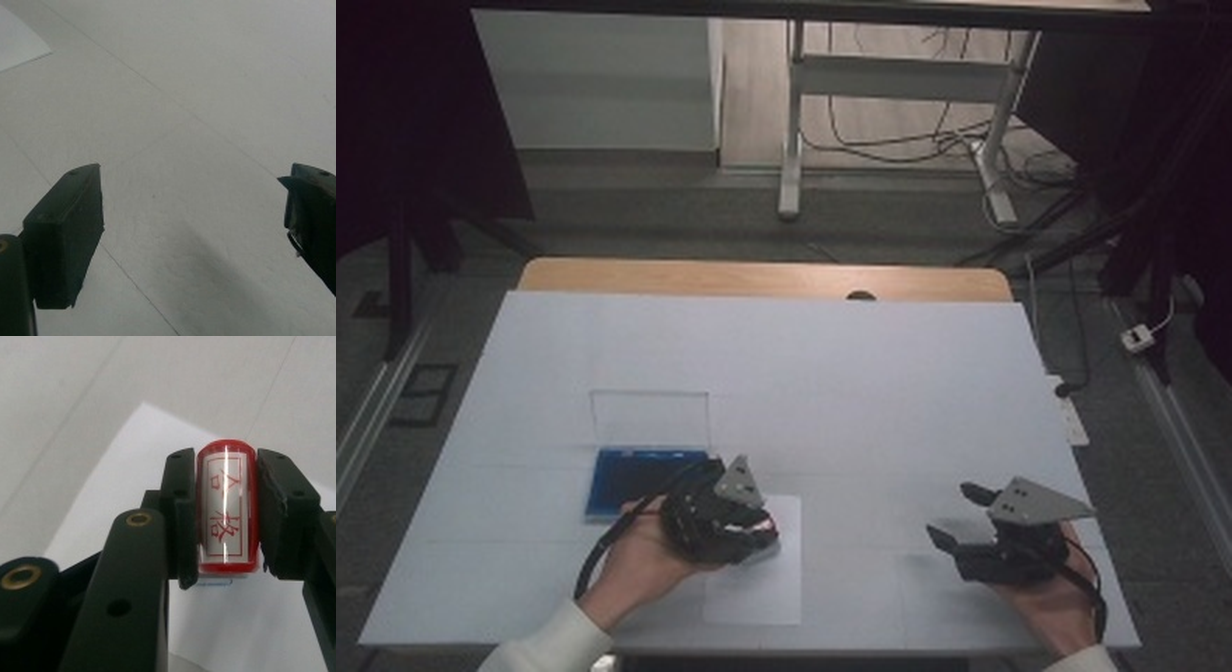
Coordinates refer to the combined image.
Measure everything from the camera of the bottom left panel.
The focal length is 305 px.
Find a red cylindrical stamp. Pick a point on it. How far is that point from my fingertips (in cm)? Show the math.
Where the fingertips would meet: pixel (218, 491), depth ≈ 10.8 cm
Red cylindrical stamp: pixel (226, 507), depth ≈ 10.3 cm
Ahead = object depth - fingertip depth = 10.3 - 10.8 = -0.5 cm
Right of the fingertips ≈ 0.3 cm
Down from the fingertips ≈ 0.6 cm
Straight-line distance = √(ahead² + right² + down²) = √((-0.5)² + 0.3² + 0.6²) = 0.8 cm
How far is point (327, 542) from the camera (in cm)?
7.4
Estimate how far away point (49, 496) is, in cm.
14.9
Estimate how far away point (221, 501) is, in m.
0.104
